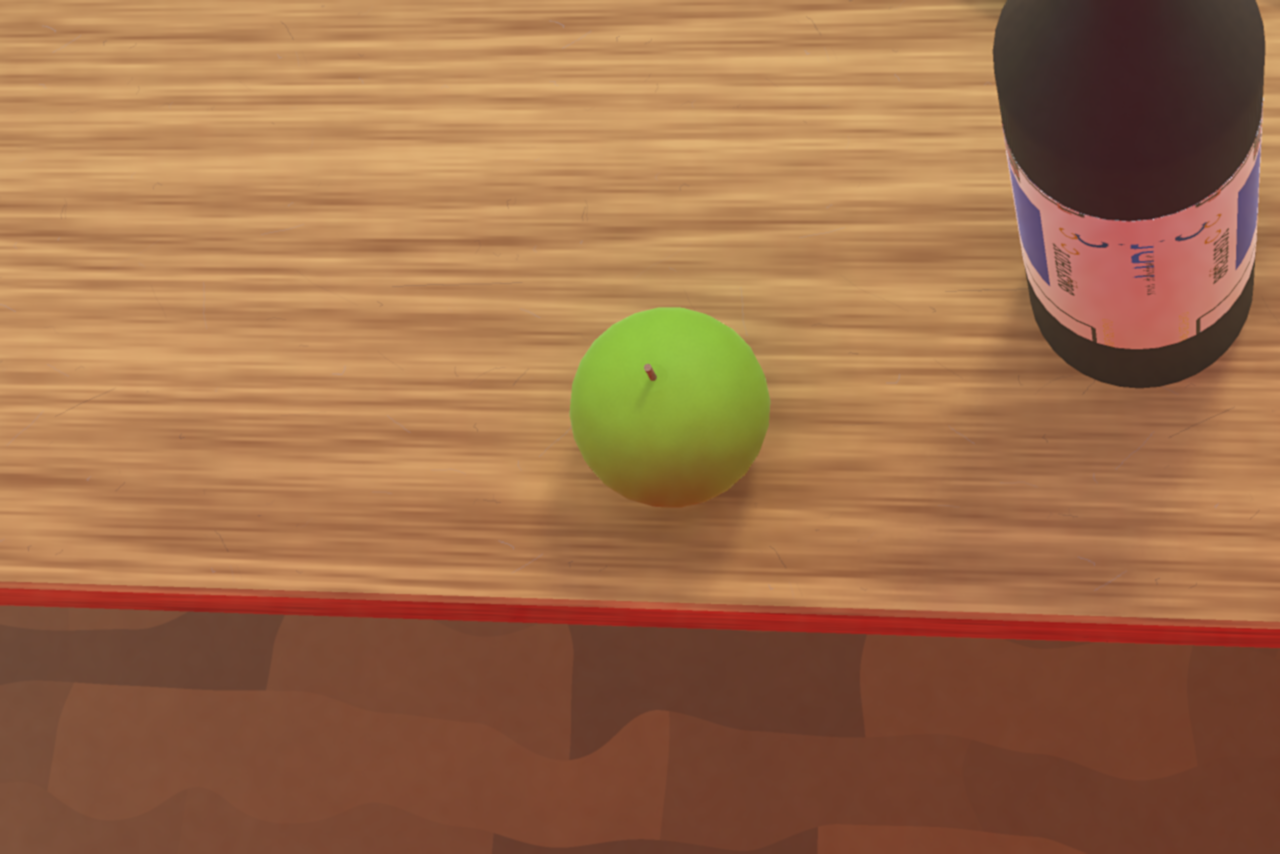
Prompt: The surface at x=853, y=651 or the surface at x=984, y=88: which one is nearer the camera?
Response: The surface at x=984, y=88 is closer.

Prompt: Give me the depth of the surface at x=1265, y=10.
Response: Depth: 39.3 inches.

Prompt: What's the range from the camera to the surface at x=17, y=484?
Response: It's about 40.6 inches away.

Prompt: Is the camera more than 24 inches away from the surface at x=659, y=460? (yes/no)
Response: Yes

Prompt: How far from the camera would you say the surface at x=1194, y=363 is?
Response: Its depth is about 37.5 inches.

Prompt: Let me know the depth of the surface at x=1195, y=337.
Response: Roughly 36.5 inches from the viewpoint.

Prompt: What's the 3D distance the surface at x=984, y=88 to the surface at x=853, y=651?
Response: Roughly 30.9 inches.

